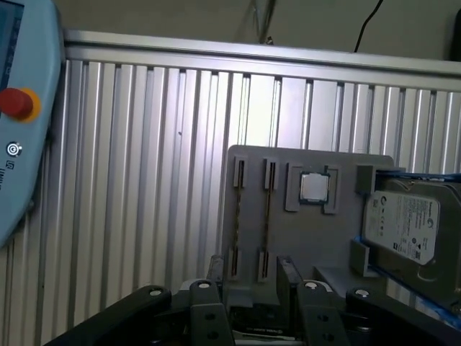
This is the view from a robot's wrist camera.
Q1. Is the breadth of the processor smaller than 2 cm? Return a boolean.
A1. false

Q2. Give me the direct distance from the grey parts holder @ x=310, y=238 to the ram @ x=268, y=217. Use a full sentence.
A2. The 3D distance between the grey parts holder and the ram comes to 5.9 cm.

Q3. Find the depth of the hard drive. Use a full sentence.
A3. The camera sees the hard drive at a depth of 27.3 cm.

